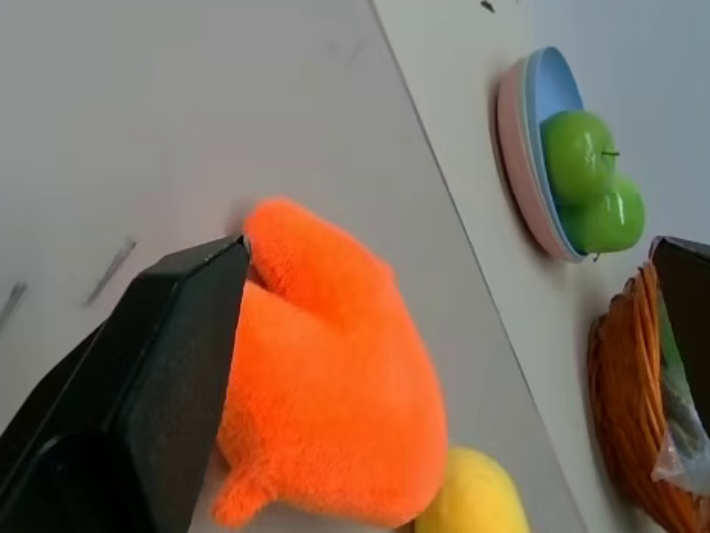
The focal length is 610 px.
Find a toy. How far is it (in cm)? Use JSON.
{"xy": [332, 428], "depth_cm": 17.2}
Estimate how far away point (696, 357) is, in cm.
9.0
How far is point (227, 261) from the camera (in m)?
0.094
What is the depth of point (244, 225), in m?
0.210
